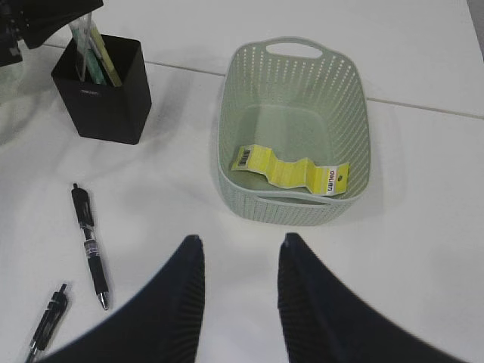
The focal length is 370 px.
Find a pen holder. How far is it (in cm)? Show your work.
Position in the image: (107, 113)
Edge pixels: (63, 99), (147, 83)
Apparent size = √((147 - 63)² + (99 - 83)²) = 86 px
Real size ≈ 9.6 cm
Depth = focal length · real size / apparent size = 370 · 9.6 / 86 = 41.3 cm
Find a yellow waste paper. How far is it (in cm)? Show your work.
Position in the image: (323, 181)
Edge pixels: (236, 159), (347, 182)
Apparent size = √((347 - 236)² + (182 - 159)²) = 113 px
Real size ≈ 13.0 cm
Depth = focal length · real size / apparent size = 370 · 13.0 / 113 = 42.6 cm
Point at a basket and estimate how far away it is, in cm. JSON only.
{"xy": [298, 106], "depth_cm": 50.9}
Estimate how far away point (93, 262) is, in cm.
37.2
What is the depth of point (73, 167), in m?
0.441
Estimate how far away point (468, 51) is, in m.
0.604
